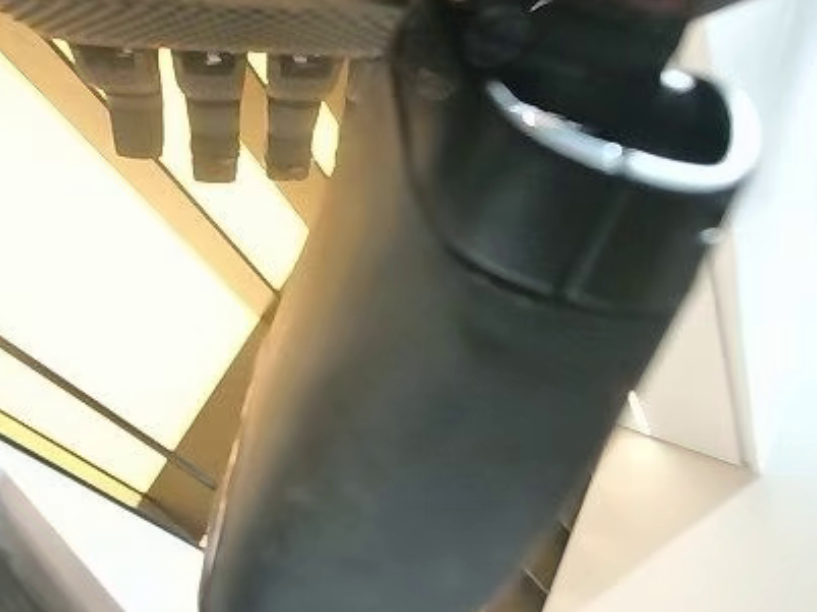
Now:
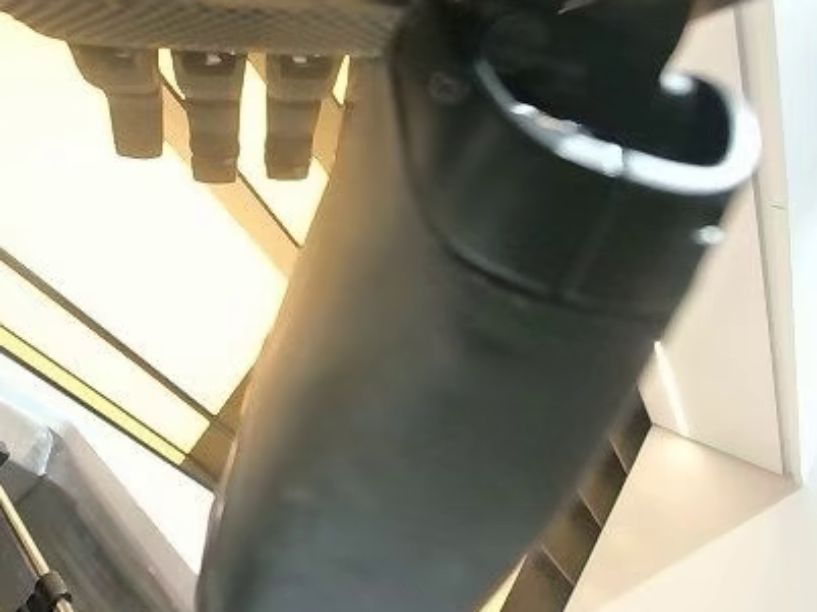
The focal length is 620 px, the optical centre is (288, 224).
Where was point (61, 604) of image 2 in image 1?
out of view
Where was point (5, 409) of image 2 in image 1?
out of view
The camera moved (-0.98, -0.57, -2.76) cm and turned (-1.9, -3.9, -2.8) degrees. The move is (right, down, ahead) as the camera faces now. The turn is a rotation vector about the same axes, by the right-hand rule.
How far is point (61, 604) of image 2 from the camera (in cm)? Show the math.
Match in image 1: out of view, so can't triangulate
Depth by eye ≈ 34.2 cm
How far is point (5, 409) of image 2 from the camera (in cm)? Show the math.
Match in image 1: out of view, so can't triangulate
Depth by eye ≈ 50.8 cm
